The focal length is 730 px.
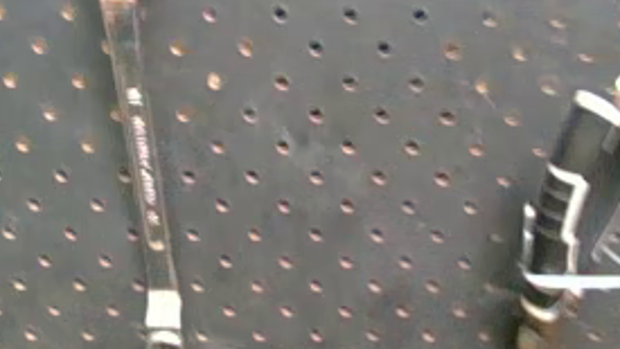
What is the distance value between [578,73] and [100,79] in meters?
0.185

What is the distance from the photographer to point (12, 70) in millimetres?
290

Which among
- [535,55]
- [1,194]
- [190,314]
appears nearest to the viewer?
[535,55]

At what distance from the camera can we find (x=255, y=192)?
1.008ft

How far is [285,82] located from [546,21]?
10.2cm

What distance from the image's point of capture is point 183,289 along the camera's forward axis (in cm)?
32.6

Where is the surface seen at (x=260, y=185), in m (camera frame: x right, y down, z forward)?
(-0.020, 0.005, 0.306)

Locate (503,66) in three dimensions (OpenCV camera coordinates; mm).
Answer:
(75, -41, 284)

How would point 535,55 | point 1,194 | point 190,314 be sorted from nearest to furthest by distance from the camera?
point 535,55, point 1,194, point 190,314

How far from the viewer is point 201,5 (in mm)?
279

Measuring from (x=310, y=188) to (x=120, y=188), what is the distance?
7.8 cm

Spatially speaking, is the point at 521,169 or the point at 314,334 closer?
the point at 521,169

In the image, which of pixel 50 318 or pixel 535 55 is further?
pixel 50 318

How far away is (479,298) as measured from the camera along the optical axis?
32.3 centimetres

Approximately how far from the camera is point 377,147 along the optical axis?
0.979 ft

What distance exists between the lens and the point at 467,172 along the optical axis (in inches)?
11.85

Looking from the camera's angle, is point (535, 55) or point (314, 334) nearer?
point (535, 55)

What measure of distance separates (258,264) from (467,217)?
93 mm

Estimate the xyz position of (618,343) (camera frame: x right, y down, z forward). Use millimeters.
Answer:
(146, 79, 331)

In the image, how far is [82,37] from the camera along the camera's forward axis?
0.934 feet

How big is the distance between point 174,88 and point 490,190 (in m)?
0.134

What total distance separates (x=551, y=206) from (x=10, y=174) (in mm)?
215

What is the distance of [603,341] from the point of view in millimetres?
331
